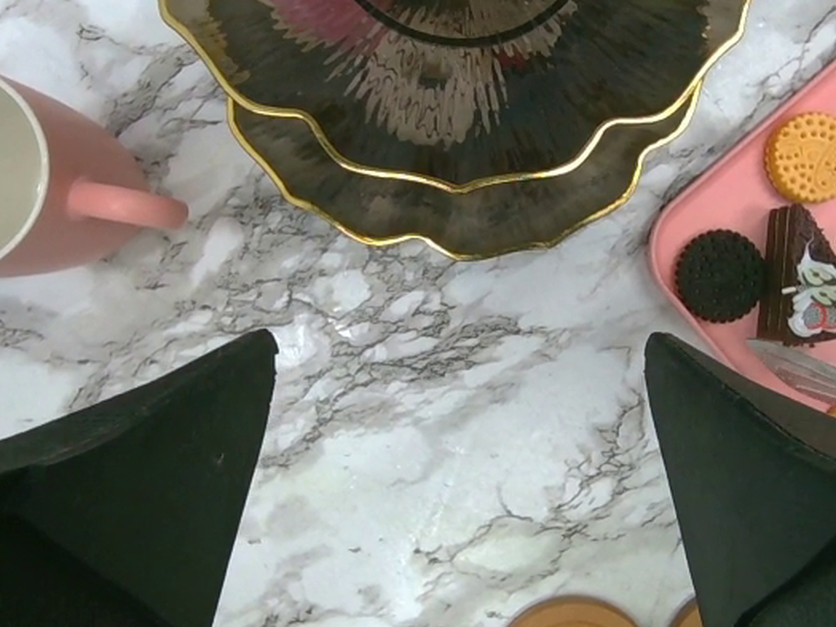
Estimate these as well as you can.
Question: The camera is staying still. Which way should the pink mug move so it's centred from side to side in the photo?
Answer: right

Question: Does the yellow cookie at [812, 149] appear to the left or to the right of the pink mug in the frame?
Answer: right

